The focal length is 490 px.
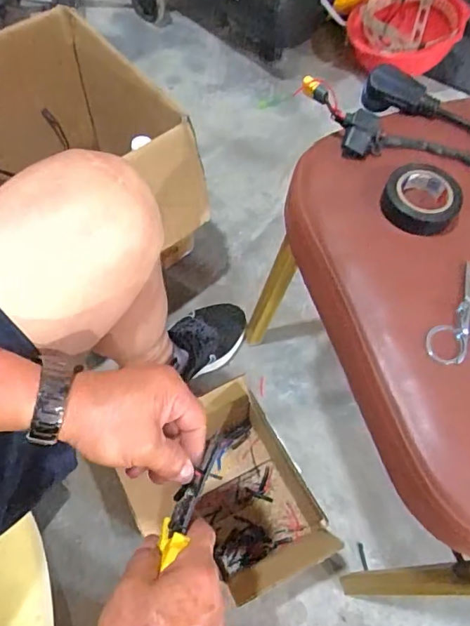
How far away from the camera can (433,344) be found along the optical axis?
13.96 inches

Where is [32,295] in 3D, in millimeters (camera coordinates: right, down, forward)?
(-145, -12, 353)

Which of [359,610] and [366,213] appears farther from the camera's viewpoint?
[359,610]

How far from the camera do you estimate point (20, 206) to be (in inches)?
14.13

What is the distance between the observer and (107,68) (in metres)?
0.780

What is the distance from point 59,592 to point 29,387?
1.679 feet

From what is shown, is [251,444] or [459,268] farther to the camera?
[251,444]

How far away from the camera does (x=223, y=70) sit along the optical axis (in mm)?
1164

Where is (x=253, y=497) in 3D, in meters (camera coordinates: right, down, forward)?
(0.027, 0.273, 0.720)

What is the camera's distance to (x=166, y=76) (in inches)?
45.13

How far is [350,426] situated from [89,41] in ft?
2.383

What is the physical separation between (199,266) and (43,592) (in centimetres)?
60.5

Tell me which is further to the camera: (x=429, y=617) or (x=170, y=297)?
(x=170, y=297)

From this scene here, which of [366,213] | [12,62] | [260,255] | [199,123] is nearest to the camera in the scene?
[366,213]

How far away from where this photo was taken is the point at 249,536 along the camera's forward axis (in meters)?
0.696

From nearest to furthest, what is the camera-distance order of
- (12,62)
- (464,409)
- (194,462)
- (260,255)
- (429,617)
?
(464,409)
(194,462)
(429,617)
(12,62)
(260,255)

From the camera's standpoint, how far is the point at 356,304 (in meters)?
0.383

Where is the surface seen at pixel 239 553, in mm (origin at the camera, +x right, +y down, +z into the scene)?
(7, 340, 684)

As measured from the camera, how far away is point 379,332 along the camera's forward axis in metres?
0.372

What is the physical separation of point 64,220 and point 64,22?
55.9 cm

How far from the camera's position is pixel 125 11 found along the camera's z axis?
1.238 meters

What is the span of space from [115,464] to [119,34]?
3.945 ft

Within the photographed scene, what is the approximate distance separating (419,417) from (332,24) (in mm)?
1203
